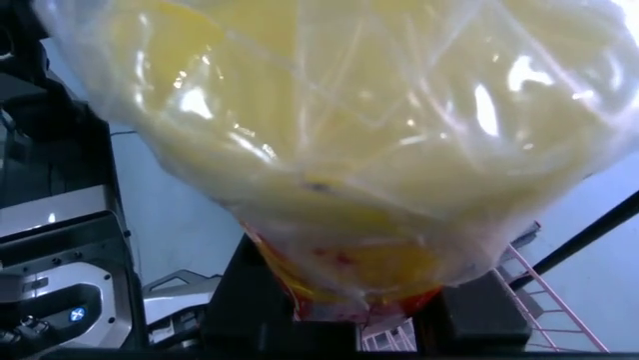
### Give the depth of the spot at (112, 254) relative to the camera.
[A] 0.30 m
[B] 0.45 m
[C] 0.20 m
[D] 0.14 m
[B] 0.45 m

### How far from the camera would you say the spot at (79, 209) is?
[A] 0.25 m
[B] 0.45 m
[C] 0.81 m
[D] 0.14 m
[B] 0.45 m

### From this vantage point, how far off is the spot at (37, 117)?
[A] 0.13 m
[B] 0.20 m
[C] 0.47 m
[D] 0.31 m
[C] 0.47 m

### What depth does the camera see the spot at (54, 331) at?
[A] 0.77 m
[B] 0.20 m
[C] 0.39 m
[C] 0.39 m

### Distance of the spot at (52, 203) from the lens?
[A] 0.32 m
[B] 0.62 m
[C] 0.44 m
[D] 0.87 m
[C] 0.44 m

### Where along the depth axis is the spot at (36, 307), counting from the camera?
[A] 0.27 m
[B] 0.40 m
[B] 0.40 m

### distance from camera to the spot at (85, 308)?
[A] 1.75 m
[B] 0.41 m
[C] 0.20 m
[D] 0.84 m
[B] 0.41 m

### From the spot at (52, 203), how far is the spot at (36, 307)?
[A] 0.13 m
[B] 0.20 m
[A] 0.13 m

